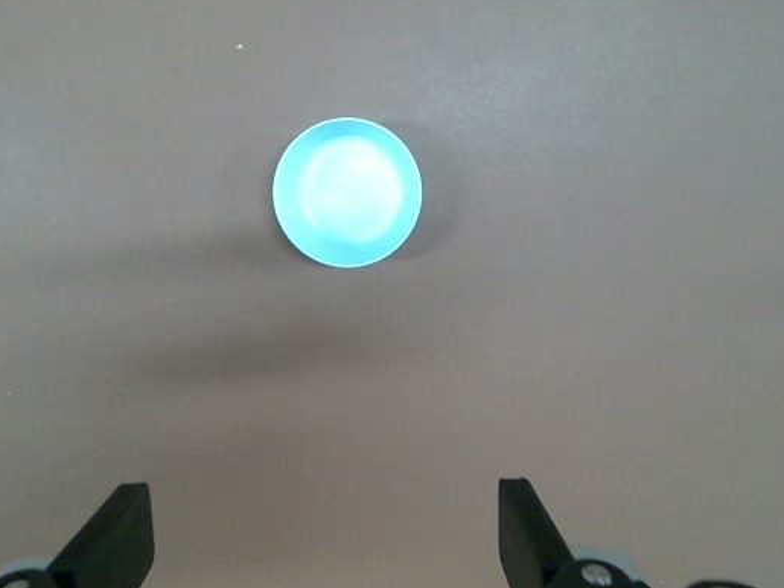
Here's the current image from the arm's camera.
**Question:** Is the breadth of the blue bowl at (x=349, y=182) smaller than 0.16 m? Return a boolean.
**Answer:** true

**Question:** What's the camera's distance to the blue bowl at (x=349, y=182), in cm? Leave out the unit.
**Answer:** 51.1

